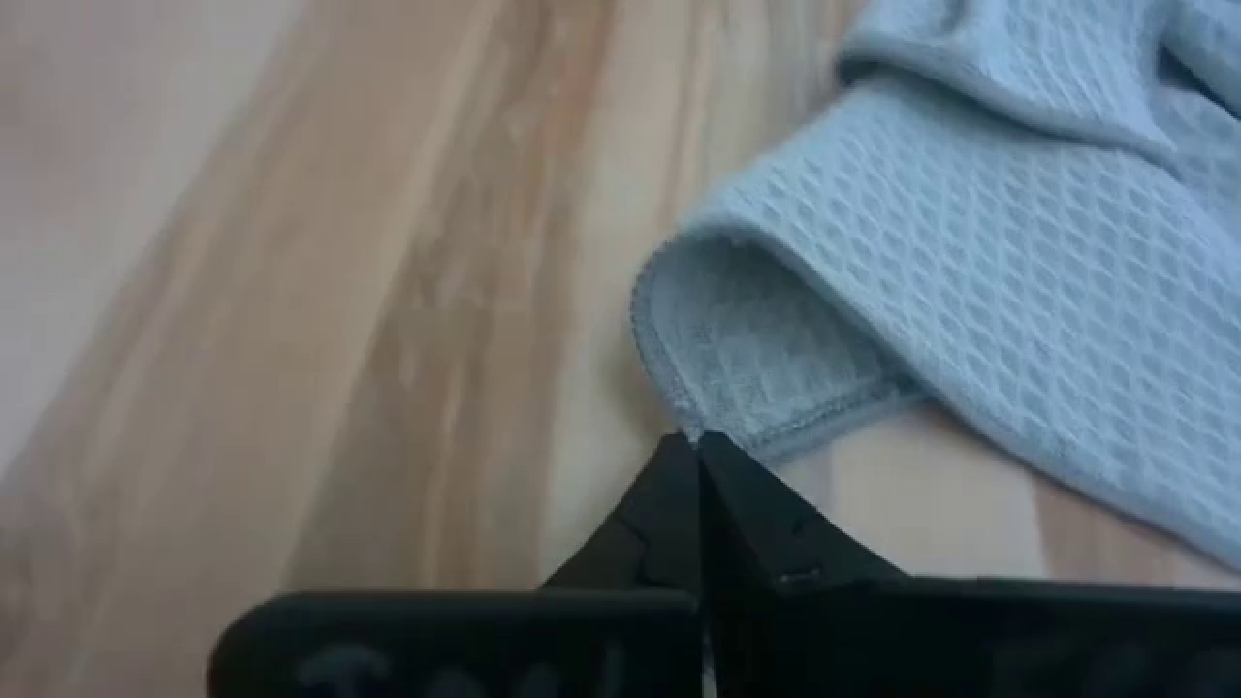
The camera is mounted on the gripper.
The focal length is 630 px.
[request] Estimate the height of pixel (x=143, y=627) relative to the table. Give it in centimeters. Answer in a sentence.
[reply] Its height is 0.0 centimetres.
